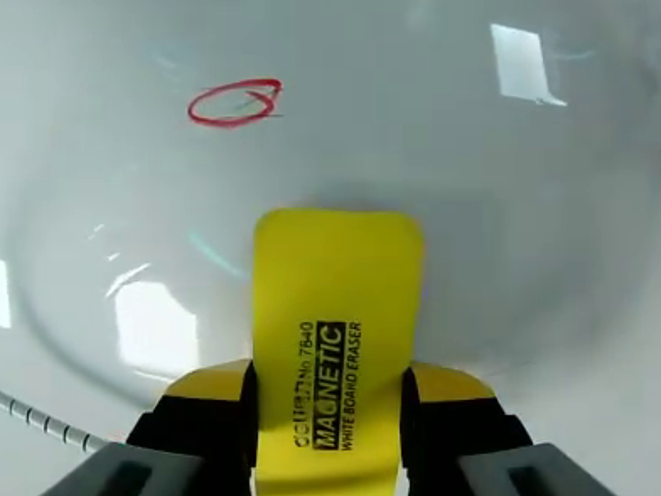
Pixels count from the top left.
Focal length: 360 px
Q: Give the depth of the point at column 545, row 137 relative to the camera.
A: 12.4 centimetres
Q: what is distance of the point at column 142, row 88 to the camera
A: 12.4 centimetres
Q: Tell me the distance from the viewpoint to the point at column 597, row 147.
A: 12.4 centimetres
